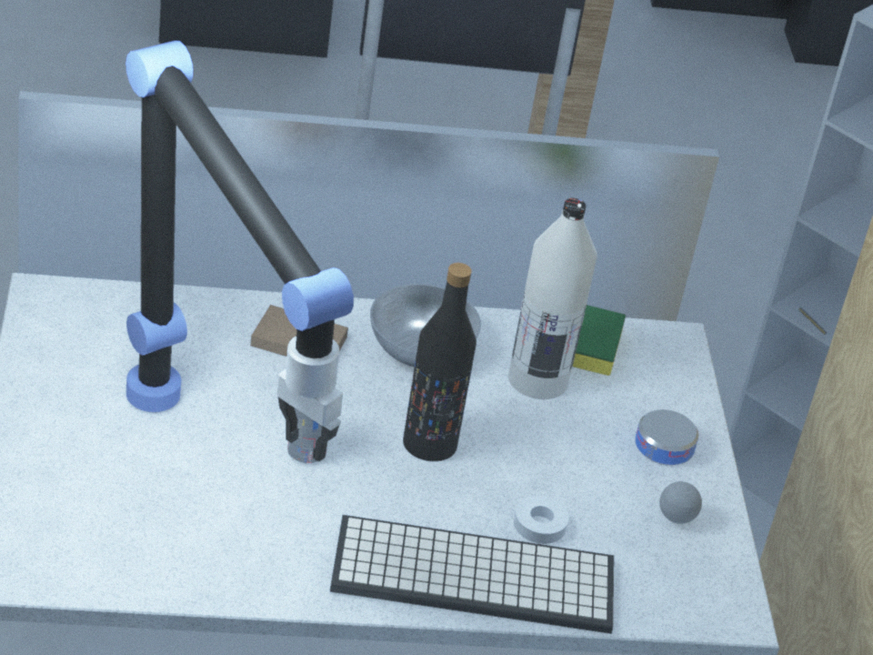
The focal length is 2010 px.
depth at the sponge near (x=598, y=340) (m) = 2.93
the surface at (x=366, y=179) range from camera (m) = 3.06
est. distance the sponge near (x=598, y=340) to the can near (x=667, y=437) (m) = 0.22
